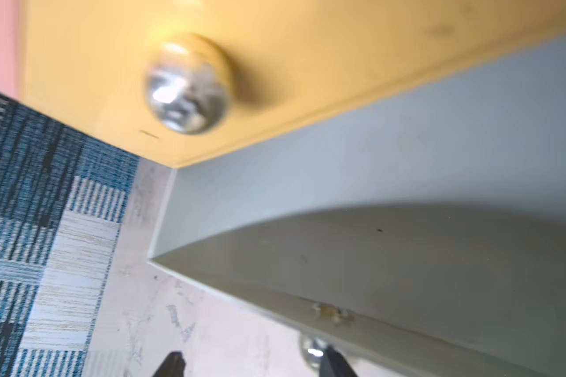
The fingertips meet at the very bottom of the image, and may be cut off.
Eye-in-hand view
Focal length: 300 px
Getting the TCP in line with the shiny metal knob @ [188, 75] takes 0.014 m left and 0.082 m up.
